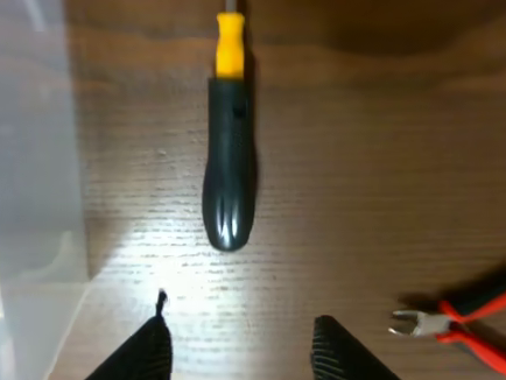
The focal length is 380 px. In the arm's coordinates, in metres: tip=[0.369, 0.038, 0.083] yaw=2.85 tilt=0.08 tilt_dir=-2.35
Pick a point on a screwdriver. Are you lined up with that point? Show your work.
Screwdriver: at (229, 187)
Going straight down, the gripper lands at: (234, 225)
Gap right in the picture: about -0.002 m
Gap up in the picture: about 0.017 m
Picture right, in the arm's axes = (cos(yaw), sin(yaw)) = (cos(2.85), sin(2.85)) = (-0.958, 0.287)
Picture up, in the arm's axes = (-sin(yaw), cos(yaw)) = (-0.287, -0.958)
Move = gap right * picture right + gap up * picture up = -0.002 * (-0.958, 0.287) + 0.017 * (-0.287, -0.958) = (-0.003, -0.017) m
Goal = tip + move = (0.369, 0.038) + (-0.003, -0.017) = (0.366, 0.021) m
Distance to move = sqrt((-0.003)^2 + (-0.017)^2) = 0.017 m
Lined up (within 0.02 m)? 0.017 < 0.02, so yes
